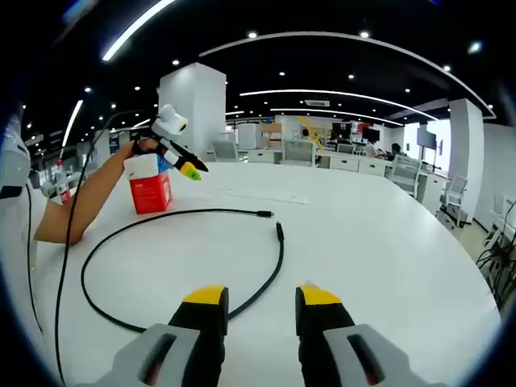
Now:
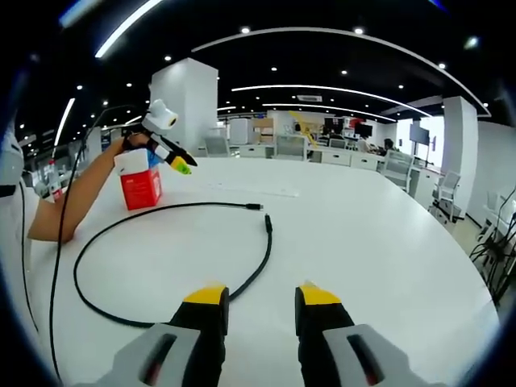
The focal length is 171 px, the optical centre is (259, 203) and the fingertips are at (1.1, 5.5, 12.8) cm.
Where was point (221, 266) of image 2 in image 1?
[231, 275]
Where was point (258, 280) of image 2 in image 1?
[269, 291]
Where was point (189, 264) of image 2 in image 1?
[199, 272]
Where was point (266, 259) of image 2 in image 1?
[278, 268]
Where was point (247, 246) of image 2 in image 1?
[258, 254]
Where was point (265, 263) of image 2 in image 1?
[277, 272]
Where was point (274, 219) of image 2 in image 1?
[285, 227]
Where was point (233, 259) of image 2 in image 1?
[244, 267]
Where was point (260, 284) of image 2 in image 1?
[270, 294]
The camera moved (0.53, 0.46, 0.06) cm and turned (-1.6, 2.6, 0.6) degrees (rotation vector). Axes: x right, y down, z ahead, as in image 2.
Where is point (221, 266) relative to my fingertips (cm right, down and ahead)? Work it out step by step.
Match in image 1: (231, 275)
Lens distortion: small
With the camera's turn undone = (231, 275) rotated by (1.6, -2.6, -0.6) degrees = (224, 270)
Shift in y = 270 - 266 = 4 px, too small to triangulate
Depth ≈ 20.0 cm
Right of the camera ≈ -4.8 cm
Down from the camera ≈ 7.8 cm
From the fingertips = (right, down, depth) - fingertips = (-4.8, 7.8, 20.0) - (1.1, 5.5, 12.8) = (-5.9, 2.3, 7.2) cm
Would closing now pinch that exact spot? no
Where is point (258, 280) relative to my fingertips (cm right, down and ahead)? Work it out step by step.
Match in image 1: (269, 291)
Lens distortion: small
With the camera's turn undone = (269, 291) rotated by (1.6, -2.6, -0.6) degrees = (262, 285)
Shift in y = 285 - 280 = 5 px, too small to triangulate
Depth ≈ 18.0 cm
Right of the camera ≈ -0.2 cm
Down from the camera ≈ 8.8 cm
From the fingertips = (right, down, depth) - fingertips = (-0.2, 8.8, 18.0) - (1.1, 5.5, 12.8) = (-1.3, 3.3, 5.2) cm
Would closing now pinch that exact spot? no
